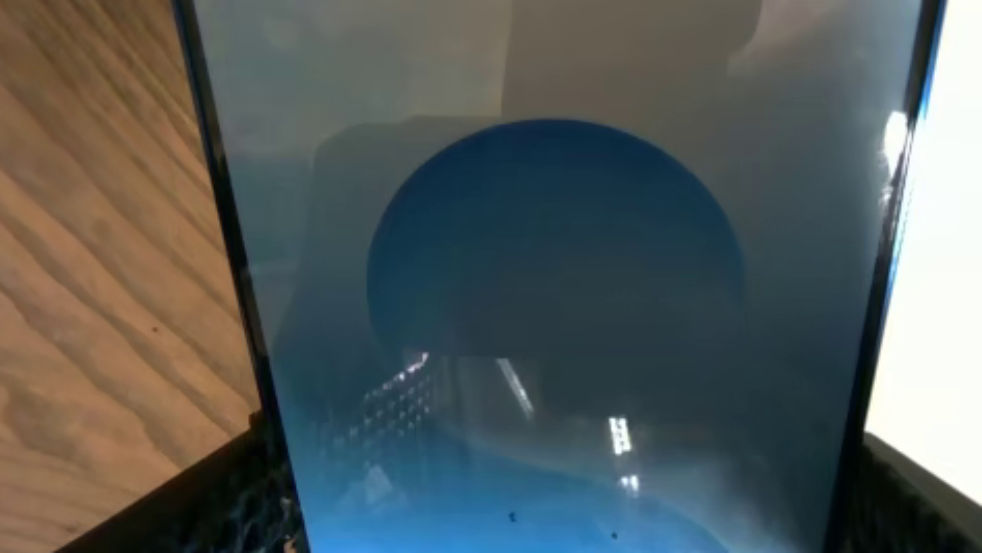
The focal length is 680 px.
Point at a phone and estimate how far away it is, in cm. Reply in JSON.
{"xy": [558, 67], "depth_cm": 7.1}
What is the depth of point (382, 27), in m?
0.071
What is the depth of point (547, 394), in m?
0.085
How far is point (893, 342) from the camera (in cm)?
58.5
